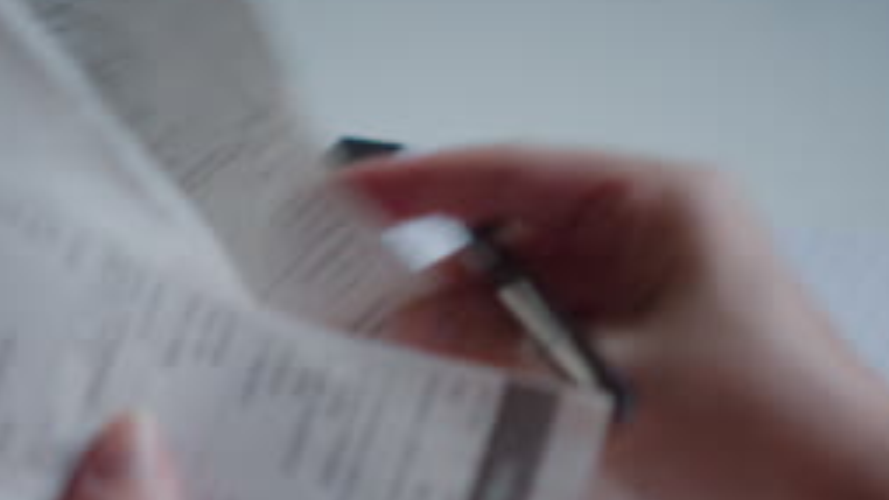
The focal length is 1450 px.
Query: Planning a pinch grasp on the pen seen at (519, 295): how wide is it?
Result: 10 millimetres
